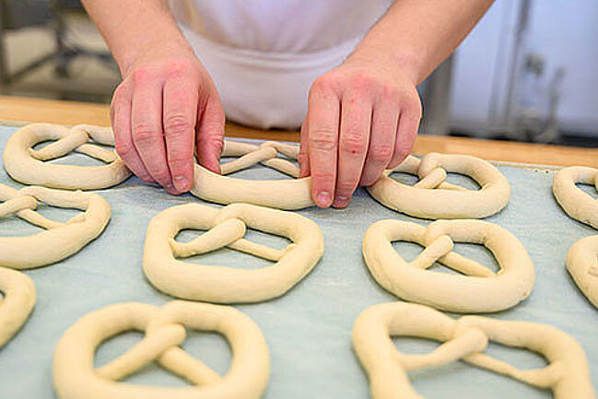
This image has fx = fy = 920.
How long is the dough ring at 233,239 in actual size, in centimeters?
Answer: 13.2 cm
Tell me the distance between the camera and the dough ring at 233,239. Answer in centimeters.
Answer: 69.6 cm
